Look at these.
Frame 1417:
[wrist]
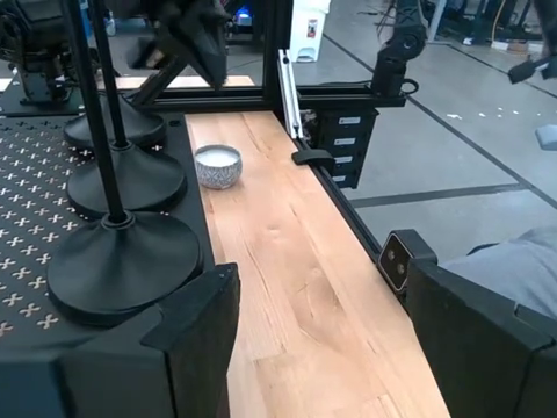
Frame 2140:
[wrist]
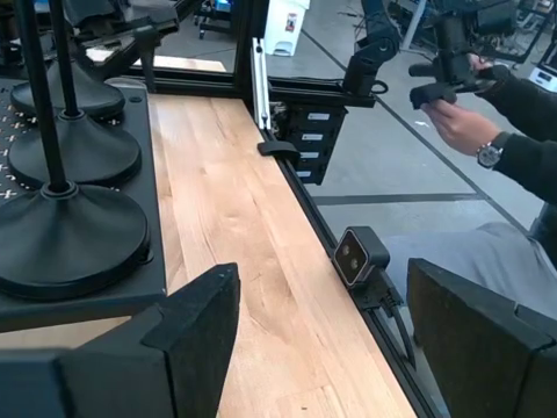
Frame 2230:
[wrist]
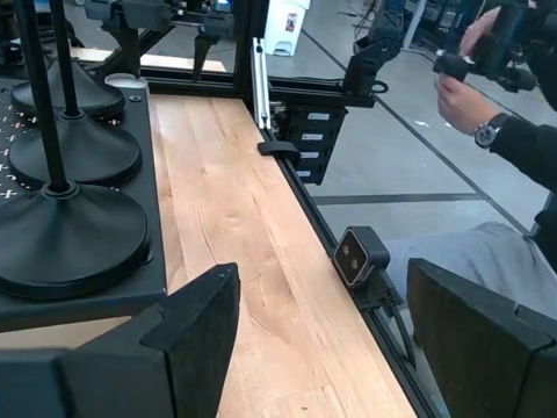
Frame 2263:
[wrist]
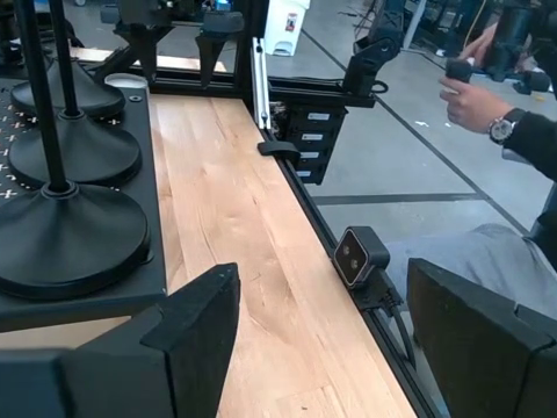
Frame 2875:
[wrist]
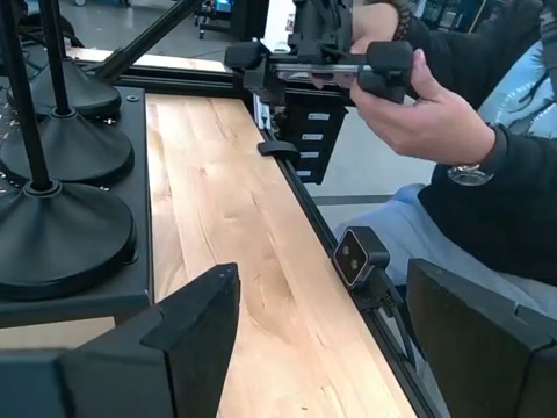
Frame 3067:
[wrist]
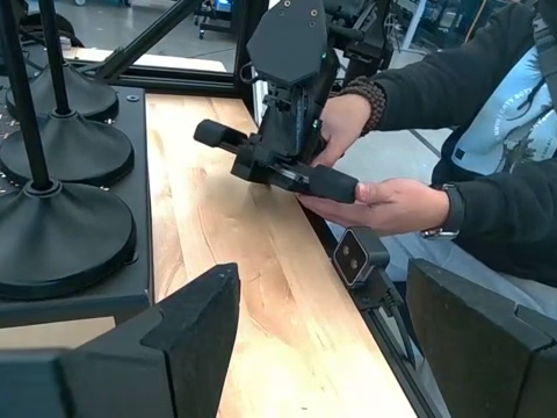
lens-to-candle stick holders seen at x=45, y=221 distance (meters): 0.15
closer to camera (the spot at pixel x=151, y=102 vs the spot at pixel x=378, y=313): spot at pixel x=378, y=313
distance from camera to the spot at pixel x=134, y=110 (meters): 0.28
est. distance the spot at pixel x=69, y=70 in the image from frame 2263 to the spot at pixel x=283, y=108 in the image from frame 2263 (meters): 0.55
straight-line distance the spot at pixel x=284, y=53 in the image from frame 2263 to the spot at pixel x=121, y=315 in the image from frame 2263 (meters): 3.76
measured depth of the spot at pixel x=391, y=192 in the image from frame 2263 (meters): 2.25
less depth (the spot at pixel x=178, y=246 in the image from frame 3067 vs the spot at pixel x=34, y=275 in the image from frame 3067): spot at pixel x=34, y=275 in the image from frame 3067
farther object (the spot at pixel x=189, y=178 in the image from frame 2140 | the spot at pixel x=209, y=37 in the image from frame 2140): spot at pixel x=209, y=37 in the image from frame 2140
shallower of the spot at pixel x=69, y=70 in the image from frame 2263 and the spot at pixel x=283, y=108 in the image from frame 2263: spot at pixel x=69, y=70 in the image from frame 2263
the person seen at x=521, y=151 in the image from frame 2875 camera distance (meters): 0.34
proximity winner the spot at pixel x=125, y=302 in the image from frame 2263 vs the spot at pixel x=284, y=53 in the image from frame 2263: spot at pixel x=125, y=302 in the image from frame 2263
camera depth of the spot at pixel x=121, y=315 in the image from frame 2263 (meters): 0.17
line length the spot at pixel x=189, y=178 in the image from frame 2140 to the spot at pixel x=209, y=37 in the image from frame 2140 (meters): 3.49
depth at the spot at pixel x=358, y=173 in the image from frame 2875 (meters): 2.35
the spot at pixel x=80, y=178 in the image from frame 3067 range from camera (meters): 0.20
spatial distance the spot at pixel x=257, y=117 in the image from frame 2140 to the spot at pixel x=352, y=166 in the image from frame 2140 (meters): 1.86
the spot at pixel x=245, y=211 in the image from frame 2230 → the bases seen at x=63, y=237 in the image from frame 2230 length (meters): 0.29
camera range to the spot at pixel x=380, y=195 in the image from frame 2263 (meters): 2.20
